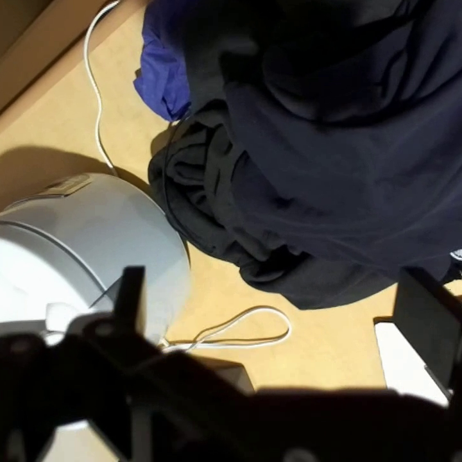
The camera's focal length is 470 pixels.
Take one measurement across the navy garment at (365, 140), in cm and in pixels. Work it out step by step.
Physical span: about 19.2 cm
Edges: (365, 25), (365, 265)
Span in pixels = 265 - 25 = 240 px
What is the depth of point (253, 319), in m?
0.674
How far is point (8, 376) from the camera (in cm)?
9.7
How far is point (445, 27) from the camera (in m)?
0.314
